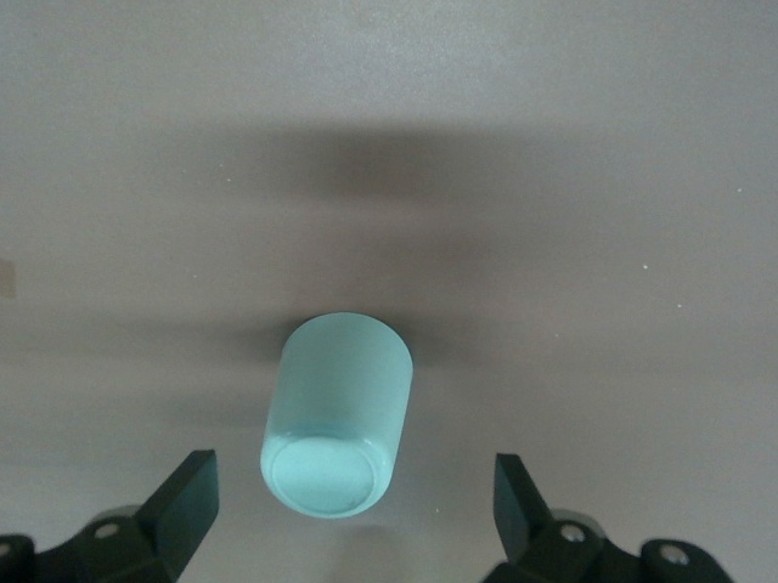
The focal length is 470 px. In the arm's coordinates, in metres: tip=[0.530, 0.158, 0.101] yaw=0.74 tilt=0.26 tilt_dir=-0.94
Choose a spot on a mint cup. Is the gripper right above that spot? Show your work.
Mint cup: at (337, 413)
Where the gripper would land: (367, 403)
Offset right in the image: about -0.011 m
Offset up in the image: about 0.001 m
Image right, in the arm's axes = (cos(yaw), sin(yaw)) = (cos(0.74), sin(0.74)) = (0.738, 0.674)
Image up, in the arm's axes = (-sin(yaw), cos(yaw)) = (-0.674, 0.738)
Move = offset right * image right + offset up * image up = -0.011 * (0.738, 0.674) + 0.001 * (-0.674, 0.738) = (-0.009, -0.007) m
Goal = tip + move = (0.530, 0.158) + (-0.009, -0.007) = (0.521, 0.151) m
Distance to move = sqrt((-0.009)^2 + (-0.007)^2) = 0.011 m
Lined up (within 0.02 m)? 0.011 < 0.02, so yes
